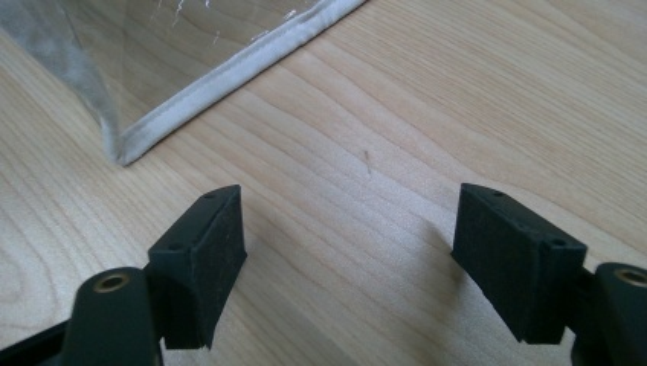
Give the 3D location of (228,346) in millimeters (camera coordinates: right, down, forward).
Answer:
(-27, 47, 95)

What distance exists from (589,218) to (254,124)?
0.414 feet

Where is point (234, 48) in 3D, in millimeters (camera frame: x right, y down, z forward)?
(-39, -59, 145)

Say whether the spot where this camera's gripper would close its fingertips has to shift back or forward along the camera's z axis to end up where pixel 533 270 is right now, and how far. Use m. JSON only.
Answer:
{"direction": "back", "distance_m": 0.049}

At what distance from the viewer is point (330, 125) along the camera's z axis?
0.129 meters

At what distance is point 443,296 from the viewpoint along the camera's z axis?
0.103 meters

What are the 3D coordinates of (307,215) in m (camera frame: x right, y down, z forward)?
(-0.005, 0.011, 0.113)

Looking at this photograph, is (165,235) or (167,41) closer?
(165,235)

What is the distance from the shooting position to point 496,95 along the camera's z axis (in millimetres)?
139

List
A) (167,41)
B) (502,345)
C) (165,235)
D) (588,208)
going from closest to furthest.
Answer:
(165,235) < (502,345) < (588,208) < (167,41)

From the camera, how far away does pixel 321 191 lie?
11.7cm

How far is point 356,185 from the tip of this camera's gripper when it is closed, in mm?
9

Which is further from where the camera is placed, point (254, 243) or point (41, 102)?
point (41, 102)

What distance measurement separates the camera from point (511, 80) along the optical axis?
143mm

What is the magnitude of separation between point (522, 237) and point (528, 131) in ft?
0.274

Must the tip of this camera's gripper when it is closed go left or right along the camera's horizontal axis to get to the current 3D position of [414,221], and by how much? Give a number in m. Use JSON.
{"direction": "right", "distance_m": 0.022}

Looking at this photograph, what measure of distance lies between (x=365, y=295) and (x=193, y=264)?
0.059 m

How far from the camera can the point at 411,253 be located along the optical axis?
108 mm

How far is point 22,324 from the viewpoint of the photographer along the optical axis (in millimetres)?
96

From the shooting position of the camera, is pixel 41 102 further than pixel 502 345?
Yes

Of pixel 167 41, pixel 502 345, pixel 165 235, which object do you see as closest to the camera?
pixel 165 235

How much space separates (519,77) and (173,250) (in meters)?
0.152

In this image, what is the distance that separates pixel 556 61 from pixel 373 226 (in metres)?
0.118

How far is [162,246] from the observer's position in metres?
0.061

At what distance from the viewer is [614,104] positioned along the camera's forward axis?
138mm

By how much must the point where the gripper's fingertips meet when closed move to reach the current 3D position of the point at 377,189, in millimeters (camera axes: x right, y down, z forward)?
(11, -4, 6)
